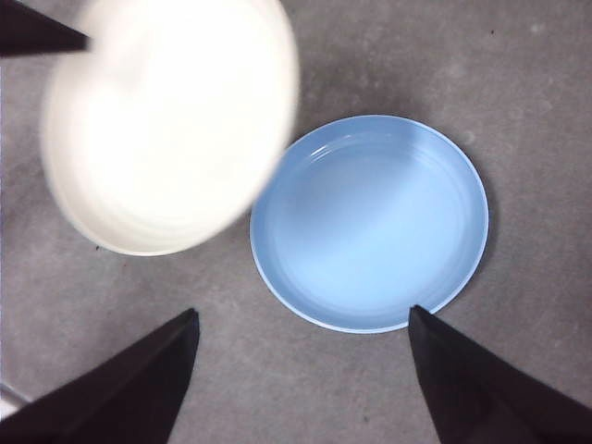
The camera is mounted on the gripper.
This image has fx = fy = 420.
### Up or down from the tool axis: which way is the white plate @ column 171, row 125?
Up.

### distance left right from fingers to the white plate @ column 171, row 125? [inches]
Left by 3.5 in.

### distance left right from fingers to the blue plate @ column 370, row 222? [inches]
Right by 2.3 in.

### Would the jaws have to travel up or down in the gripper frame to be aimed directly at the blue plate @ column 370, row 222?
Down.

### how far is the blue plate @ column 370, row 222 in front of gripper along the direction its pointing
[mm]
Approx. 241 mm.

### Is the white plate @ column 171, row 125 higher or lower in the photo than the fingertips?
Higher.

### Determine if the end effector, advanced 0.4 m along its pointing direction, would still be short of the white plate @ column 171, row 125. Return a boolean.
False

